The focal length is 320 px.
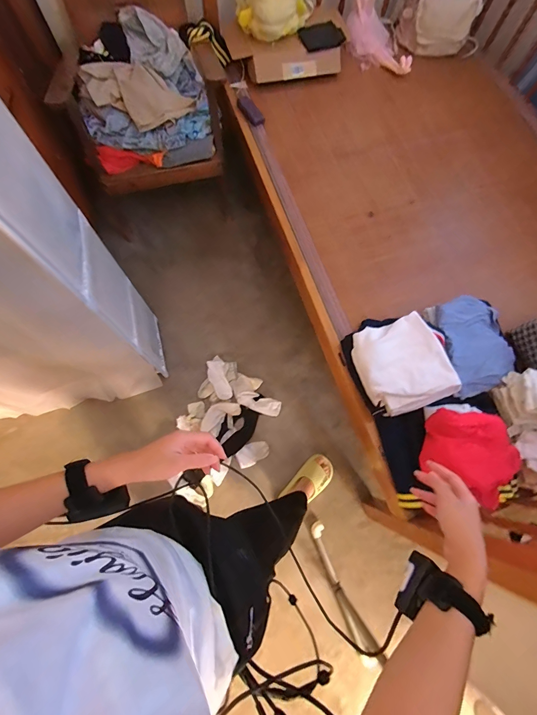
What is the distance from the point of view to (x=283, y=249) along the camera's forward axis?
1.479 meters

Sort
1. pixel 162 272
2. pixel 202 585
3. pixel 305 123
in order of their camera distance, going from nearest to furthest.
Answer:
pixel 202 585, pixel 305 123, pixel 162 272

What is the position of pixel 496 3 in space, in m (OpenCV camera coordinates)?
(0.964, -1.493, 1.359)

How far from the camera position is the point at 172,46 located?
47.72 inches

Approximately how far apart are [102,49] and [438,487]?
1.705m

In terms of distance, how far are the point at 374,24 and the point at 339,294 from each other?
4.336 ft

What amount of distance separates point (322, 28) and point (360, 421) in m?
1.552

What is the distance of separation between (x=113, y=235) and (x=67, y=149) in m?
0.328

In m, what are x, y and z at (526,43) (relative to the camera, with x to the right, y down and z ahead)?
(1.049, -1.279, 1.312)

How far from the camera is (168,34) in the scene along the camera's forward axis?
1.223 metres

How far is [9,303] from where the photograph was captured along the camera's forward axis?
25.94 inches

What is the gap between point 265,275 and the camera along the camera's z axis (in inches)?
58.50

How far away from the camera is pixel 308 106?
4.248ft

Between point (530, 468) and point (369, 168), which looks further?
point (369, 168)

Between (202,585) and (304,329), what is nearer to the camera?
(202,585)

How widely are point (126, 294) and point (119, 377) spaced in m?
0.306

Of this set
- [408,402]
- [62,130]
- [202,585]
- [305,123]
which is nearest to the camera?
[202,585]

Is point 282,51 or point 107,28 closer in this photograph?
point 107,28

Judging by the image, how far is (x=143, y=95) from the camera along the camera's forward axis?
1.144 m

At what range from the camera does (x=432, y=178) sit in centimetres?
121.7

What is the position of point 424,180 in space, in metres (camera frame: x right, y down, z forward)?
(0.584, -0.665, 1.210)

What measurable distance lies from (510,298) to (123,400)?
1.471 m

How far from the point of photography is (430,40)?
136.9cm
